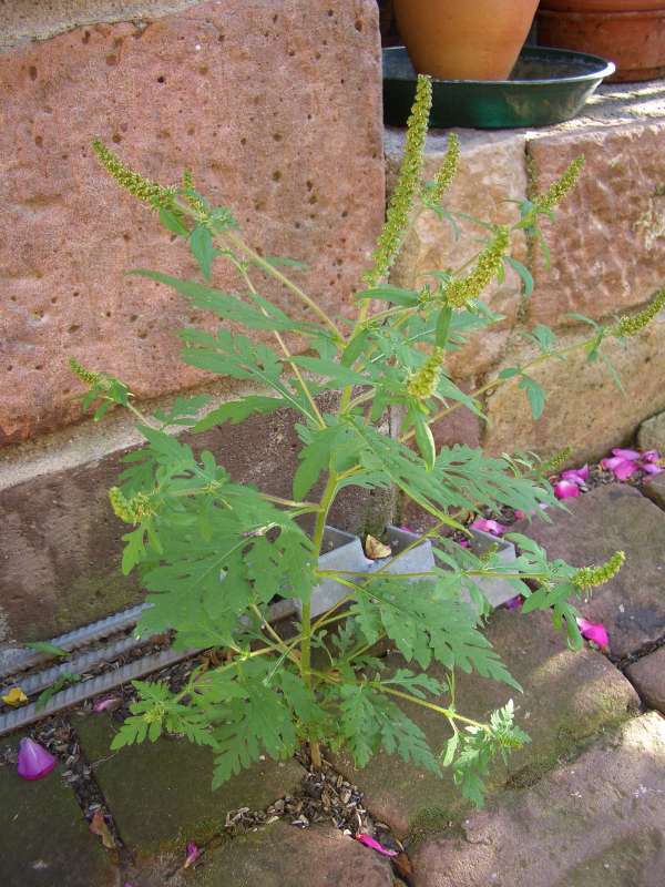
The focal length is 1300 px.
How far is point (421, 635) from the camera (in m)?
0.81
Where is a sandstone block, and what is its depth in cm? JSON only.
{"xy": [538, 712], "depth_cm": 92.3}
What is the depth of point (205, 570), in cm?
73.8
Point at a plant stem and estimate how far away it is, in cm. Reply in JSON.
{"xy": [307, 601], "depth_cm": 78.2}
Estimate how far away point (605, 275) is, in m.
1.09
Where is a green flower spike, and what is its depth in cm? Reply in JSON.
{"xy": [402, 185], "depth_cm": 71.1}
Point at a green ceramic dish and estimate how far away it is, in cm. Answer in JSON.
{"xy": [499, 100], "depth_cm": 98.2}
